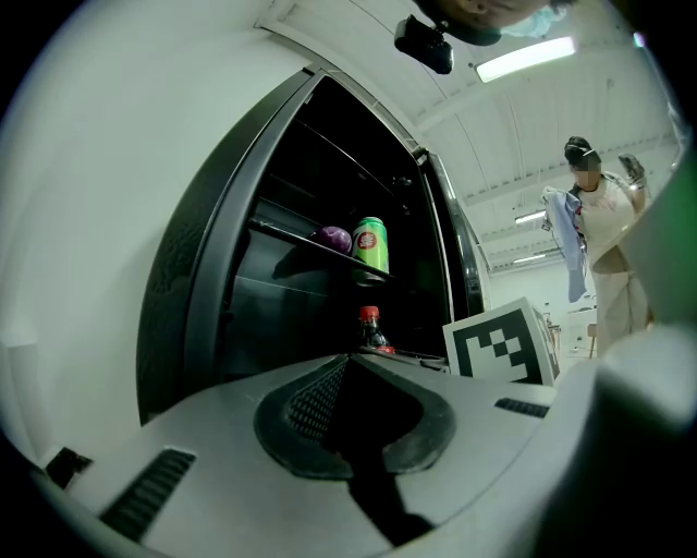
Depth of the point at (x=451, y=197) from the viewer? Give it in centimeters. Answer in a sentence.
It's roughly 32.1 cm from the lens.
which of the point at (x=484, y=247) and the purple eggplant at (x=333, y=238) does the camera see from farther away
Answer in a sentence.
The point at (x=484, y=247) is farther.
Give me the depth of the point at (x=202, y=230). Give it in centimeters. Tell me briefly.
About 6.6 cm.
How far away does the point at (x=252, y=379) sit from the point where this was shot? Give it in centimeters. Answer in a sentence.
It's roughly 6.7 cm from the lens.
is the camera less than 710 cm away from the point at (x=490, y=245)
Yes
